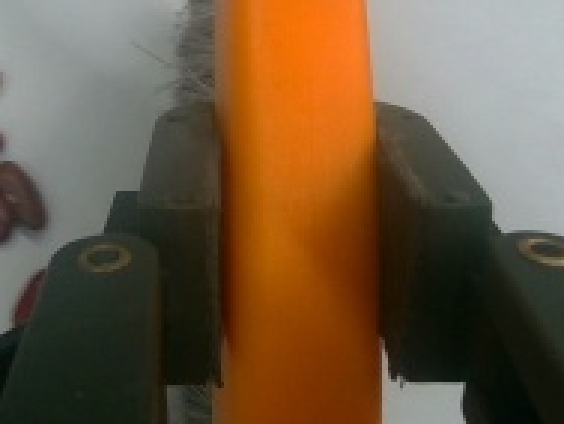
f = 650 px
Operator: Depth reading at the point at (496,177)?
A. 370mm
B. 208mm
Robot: B. 208mm
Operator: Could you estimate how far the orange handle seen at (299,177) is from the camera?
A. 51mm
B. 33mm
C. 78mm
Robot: C. 78mm
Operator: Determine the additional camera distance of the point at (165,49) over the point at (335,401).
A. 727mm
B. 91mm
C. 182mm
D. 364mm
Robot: B. 91mm
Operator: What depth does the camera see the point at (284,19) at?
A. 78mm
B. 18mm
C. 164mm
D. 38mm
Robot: A. 78mm
